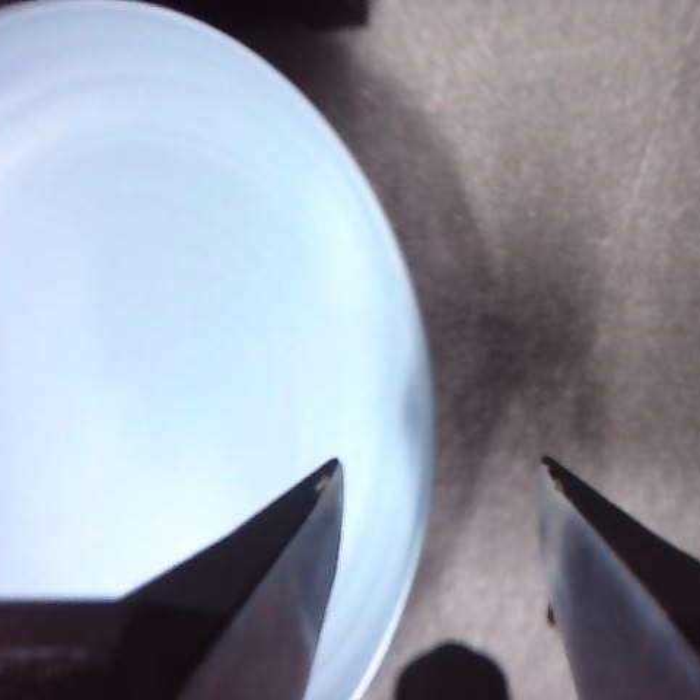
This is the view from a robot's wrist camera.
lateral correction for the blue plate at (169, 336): Left.
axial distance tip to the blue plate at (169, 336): 69 millimeters.
